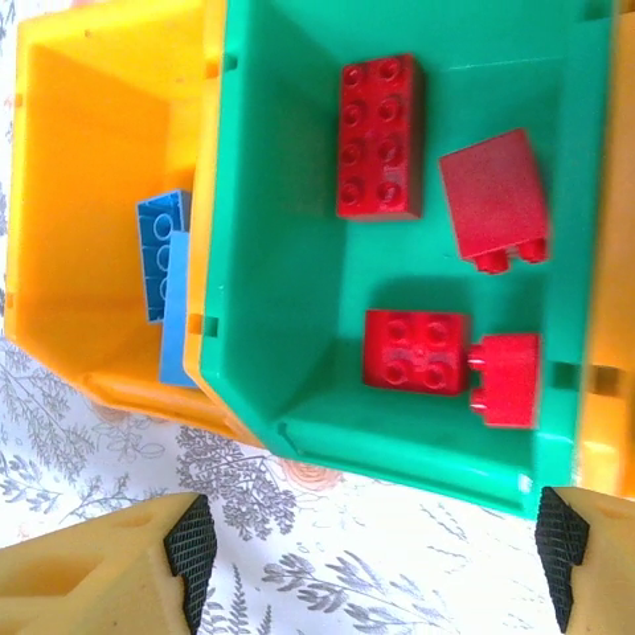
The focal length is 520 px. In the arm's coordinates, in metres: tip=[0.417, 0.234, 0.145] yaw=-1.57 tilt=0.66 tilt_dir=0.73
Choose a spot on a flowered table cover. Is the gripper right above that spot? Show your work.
Flowered table cover: at (328, 552)
Spot straight below the gripper: (498, 429)
Offset right in the image ~ -0.092 m
Offset up in the image ~ -0.071 m
Image right, in the arm's axes = (cos(yaw), sin(yaw)) = (cos(-1.57), sin(-1.57)) = (0.001, -1.000)
Image up, in the arm's axes = (-sin(yaw), cos(yaw)) = (1.000, 0.001)
Move = offset right * image right + offset up * image up = -0.092 * (0.001, -1.000) + (-0.071) * (1.000, 0.001) = (-0.071, 0.092) m
Target = tip + move = (0.417, 0.234) + (-0.071, 0.092) = (0.346, 0.326) m
Length of the move = sqrt((-0.071)**2 + 0.092**2) = 0.116 m
Lined up (within 0.02 m)? 0.116 >= 0.02, so no
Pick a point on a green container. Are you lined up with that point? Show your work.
Green container: at (299, 271)
Spot straight below the gripper: (498, 429)
Offset right in the image ~ -0.076 m
Offset up in the image ~ 0.059 m
Image right, in the arm's axes = (cos(yaw), sin(yaw)) = (cos(-1.57), sin(-1.57)) = (0.001, -1.000)
Image up, in the arm's axes = (-sin(yaw), cos(yaw)) = (1.000, 0.001)
Move = offset right * image right + offset up * image up = -0.076 * (0.001, -1.000) + 0.059 * (1.000, 0.001) = (0.059, 0.076) m
Target = tip + move = (0.417, 0.234) + (0.059, 0.076) = (0.476, 0.310) m
Length of the move = sqrt(0.059**2 + 0.076**2) = 0.096 m
Lined up (within 0.02 m)? 0.096 >= 0.02, so no
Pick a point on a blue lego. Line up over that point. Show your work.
Blue lego: at (172, 373)
Spot straight below the gripper: (498, 429)
Offset right in the image ~ -0.126 m
Offset up in the image ~ 0.019 m
Image right, in the arm's axes = (cos(yaw), sin(yaw)) = (cos(-1.57), sin(-1.57)) = (0.001, -1.000)
Image up, in the arm's axes = (-sin(yaw), cos(yaw)) = (1.000, 0.001)
Move = offset right * image right + offset up * image up = -0.126 * (0.001, -1.000) + 0.019 * (1.000, 0.001) = (0.019, 0.126) m
Target = tip + move = (0.417, 0.234) + (0.019, 0.126) = (0.436, 0.360) m
Length of the move = sqrt(0.019**2 + 0.126**2) = 0.127 m
Lined up already (within 0.02 m)? 0.127 >= 0.02, so no
